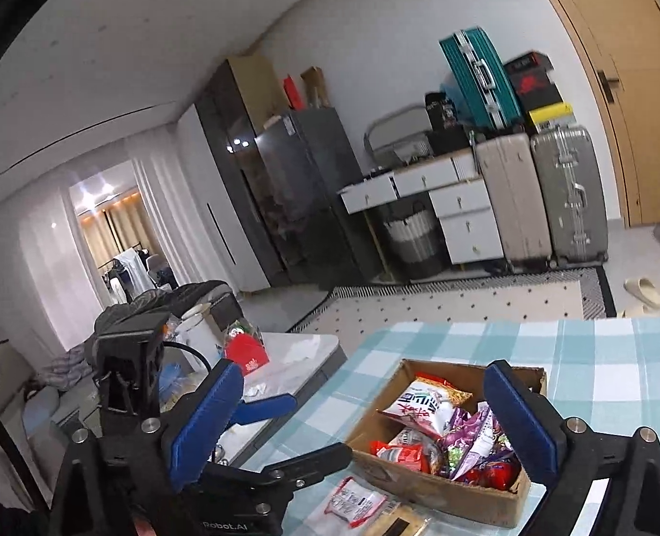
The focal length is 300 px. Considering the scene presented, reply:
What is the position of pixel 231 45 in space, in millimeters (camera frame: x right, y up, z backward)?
(-1005, 2119, -2116)

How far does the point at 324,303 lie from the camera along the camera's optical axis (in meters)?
2.322

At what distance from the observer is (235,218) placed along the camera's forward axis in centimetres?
307.0

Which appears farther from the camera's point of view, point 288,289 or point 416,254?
point 288,289

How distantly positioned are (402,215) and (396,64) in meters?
1.185

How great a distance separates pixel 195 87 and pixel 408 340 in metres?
3.362

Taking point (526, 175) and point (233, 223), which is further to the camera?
point (233, 223)

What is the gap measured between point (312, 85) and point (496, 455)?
2722 millimetres

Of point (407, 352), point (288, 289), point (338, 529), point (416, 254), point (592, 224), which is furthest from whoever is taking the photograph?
point (288, 289)

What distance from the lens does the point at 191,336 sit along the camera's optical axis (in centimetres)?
98.0

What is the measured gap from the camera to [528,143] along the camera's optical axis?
1167mm

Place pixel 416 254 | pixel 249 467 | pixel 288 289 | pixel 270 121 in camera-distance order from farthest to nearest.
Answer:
pixel 288 289 > pixel 270 121 > pixel 416 254 > pixel 249 467

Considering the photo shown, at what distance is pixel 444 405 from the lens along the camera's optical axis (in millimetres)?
290

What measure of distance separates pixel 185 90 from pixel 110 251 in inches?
113.55

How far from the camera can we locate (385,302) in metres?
1.877

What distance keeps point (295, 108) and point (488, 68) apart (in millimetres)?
1603

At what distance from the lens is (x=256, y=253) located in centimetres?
312.1

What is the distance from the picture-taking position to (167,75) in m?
2.053

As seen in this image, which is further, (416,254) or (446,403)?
(416,254)

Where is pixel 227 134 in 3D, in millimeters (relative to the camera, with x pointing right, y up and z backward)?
(-1028, 1312, -2576)

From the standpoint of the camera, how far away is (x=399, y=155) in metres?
2.017

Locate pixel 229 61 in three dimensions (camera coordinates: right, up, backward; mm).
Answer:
(-987, 1907, -2131)

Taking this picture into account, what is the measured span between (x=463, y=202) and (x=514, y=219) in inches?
12.25
